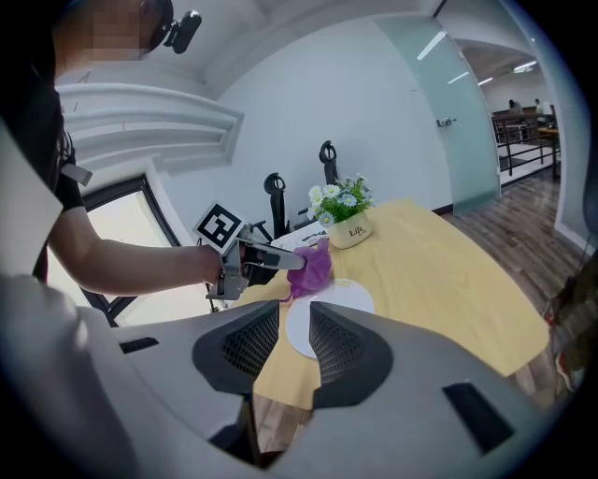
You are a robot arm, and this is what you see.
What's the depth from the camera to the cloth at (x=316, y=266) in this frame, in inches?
About 9.8 in.
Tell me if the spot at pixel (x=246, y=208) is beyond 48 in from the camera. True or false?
True.
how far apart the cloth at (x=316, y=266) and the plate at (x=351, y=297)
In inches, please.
About 3.3 in.
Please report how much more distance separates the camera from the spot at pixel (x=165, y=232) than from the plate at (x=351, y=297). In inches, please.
About 33.3 in.
